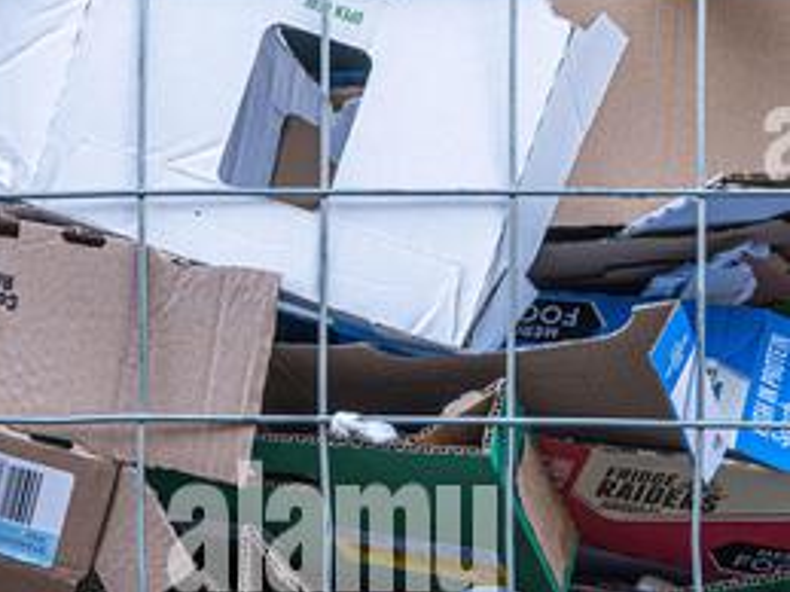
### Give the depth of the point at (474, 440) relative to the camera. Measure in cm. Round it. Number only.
165

